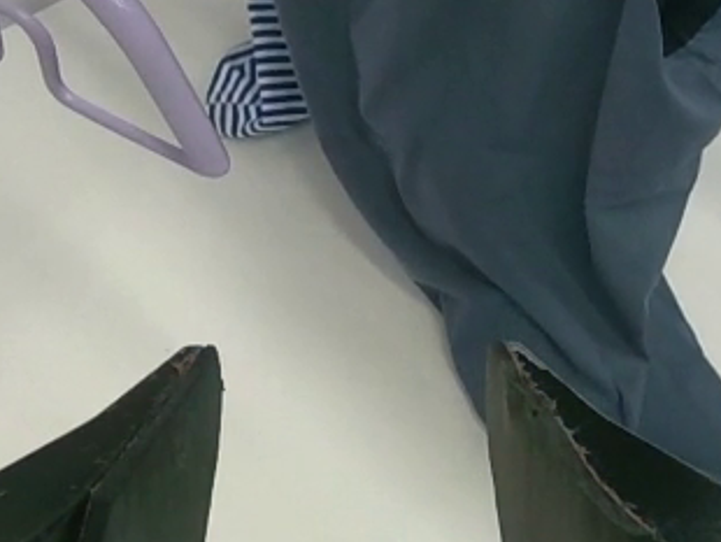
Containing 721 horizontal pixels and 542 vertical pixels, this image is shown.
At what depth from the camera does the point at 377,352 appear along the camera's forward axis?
2.000 feet

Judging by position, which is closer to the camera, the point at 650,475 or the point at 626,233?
the point at 650,475

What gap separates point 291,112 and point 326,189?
0.215 feet

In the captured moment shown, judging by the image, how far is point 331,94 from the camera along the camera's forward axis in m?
0.582

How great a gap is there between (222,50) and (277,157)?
0.412 ft

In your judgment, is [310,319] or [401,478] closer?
[401,478]

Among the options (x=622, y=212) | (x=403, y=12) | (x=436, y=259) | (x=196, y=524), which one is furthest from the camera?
(x=436, y=259)

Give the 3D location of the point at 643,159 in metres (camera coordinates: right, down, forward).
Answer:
(0.159, -0.063, 0.513)

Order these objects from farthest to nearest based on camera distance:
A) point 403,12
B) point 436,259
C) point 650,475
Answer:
1. point 436,259
2. point 403,12
3. point 650,475

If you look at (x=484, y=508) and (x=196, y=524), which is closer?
(x=196, y=524)

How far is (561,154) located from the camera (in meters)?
0.527

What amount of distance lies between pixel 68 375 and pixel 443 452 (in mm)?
244

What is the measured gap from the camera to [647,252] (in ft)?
1.865

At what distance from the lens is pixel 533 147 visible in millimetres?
530

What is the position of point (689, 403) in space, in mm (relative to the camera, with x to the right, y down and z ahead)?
(212, 85, 589)

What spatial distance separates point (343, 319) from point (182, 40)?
297 millimetres

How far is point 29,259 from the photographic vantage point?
62.9 centimetres

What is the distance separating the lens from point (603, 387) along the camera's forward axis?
580 mm

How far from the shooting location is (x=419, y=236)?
0.592m

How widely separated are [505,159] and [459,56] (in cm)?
7.0

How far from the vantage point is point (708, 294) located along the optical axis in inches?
25.81

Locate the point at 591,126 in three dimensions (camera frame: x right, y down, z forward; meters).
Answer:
(0.128, -0.080, 0.502)

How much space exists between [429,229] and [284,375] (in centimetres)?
13.4
